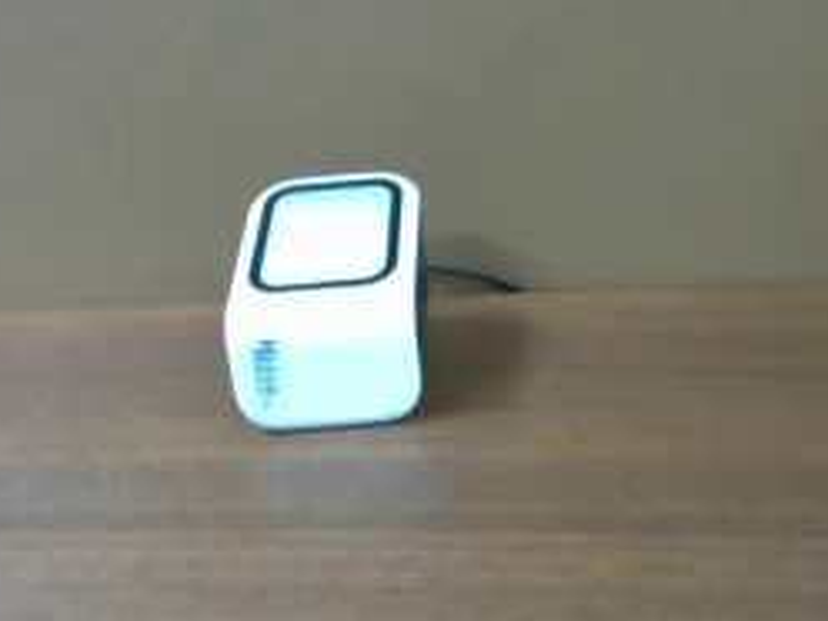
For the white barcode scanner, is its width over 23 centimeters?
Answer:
No.
